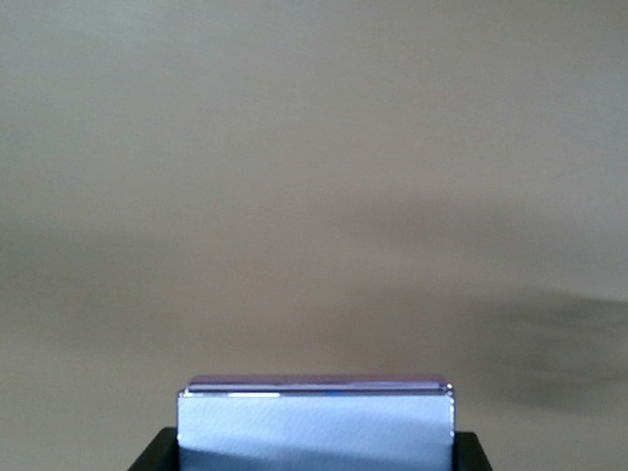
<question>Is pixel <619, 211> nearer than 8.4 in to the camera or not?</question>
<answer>no</answer>
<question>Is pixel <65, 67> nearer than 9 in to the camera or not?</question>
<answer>no</answer>
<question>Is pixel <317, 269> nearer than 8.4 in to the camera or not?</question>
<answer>no</answer>
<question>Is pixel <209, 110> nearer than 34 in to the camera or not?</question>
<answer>yes</answer>
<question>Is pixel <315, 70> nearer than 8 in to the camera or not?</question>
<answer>no</answer>
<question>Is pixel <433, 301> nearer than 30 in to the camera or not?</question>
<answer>yes</answer>
